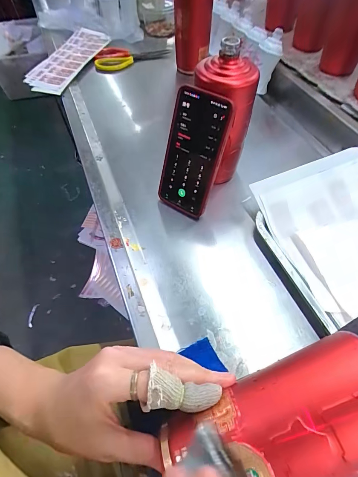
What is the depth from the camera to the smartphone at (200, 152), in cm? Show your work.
Opposite edges: (210, 92), (176, 210)
Physical size across the line of sight: about 17.2 cm
Size in pixels = sqrt((210 - 176)^2 + (210 - 92)^2) = 123 px
Focal length: about 290 px
Distance = focal length * physical size / size in pixels = 290 * 17.2 / 123 = 40.6 cm
